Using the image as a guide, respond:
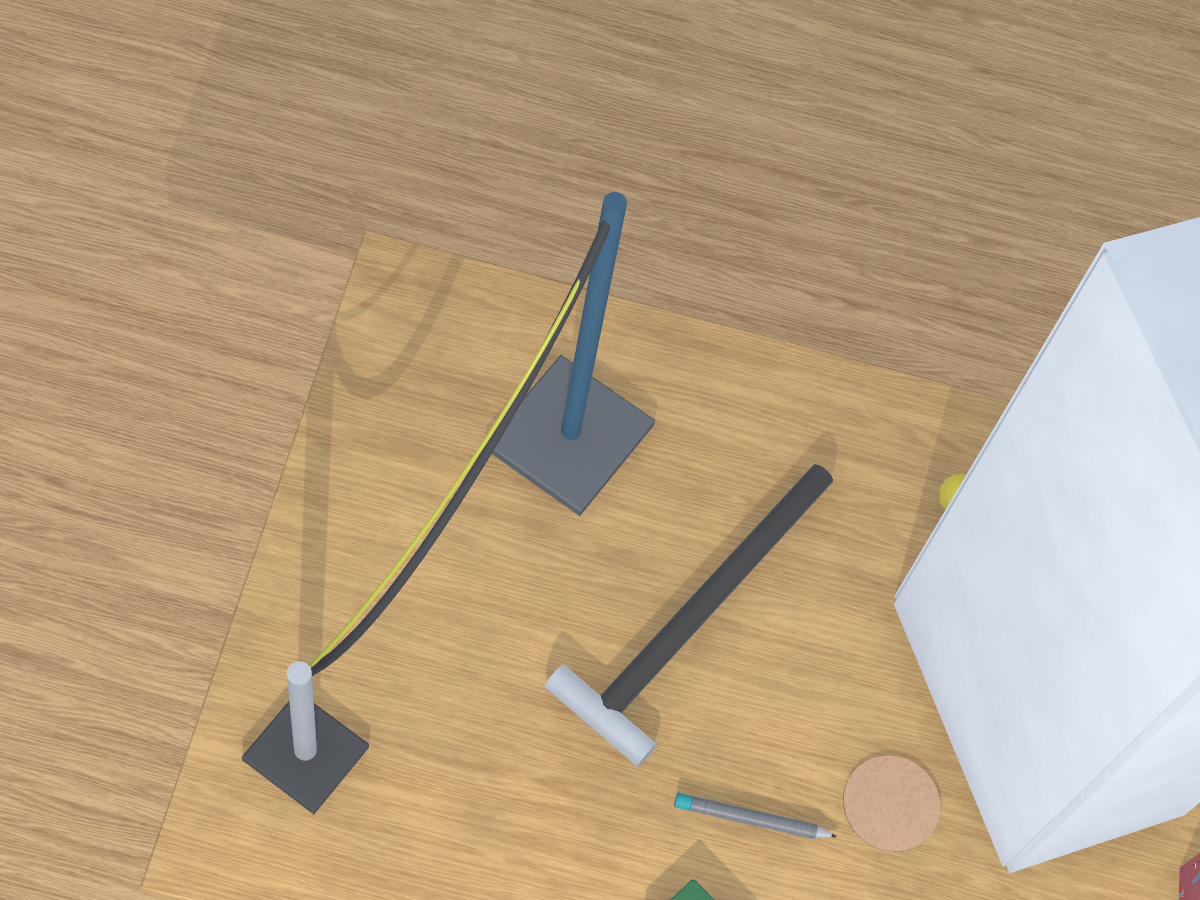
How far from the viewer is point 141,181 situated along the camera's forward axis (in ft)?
10.483

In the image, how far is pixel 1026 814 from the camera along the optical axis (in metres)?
1.916

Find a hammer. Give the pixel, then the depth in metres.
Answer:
[681, 627], 2.046 metres

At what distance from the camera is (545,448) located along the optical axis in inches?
83.41

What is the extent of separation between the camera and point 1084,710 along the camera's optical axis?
173.8 centimetres

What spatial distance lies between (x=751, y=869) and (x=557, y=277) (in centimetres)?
136.9

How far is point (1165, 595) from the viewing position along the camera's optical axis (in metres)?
1.551

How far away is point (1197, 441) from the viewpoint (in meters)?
1.452

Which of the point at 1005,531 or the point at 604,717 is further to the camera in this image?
the point at 604,717

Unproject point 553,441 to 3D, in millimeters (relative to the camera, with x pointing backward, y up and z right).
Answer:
(-2123, 8, -44)

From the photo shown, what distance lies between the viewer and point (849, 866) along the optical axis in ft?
6.542

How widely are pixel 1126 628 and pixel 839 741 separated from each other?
0.466 metres

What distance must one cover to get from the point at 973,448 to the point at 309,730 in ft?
2.318

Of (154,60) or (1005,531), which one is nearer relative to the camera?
(1005,531)

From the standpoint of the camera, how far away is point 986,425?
2190 mm

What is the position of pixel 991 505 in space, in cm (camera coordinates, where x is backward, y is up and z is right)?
(-180.9, -4.4, 31.4)

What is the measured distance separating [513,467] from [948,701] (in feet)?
1.493

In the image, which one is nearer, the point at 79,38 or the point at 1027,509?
the point at 1027,509
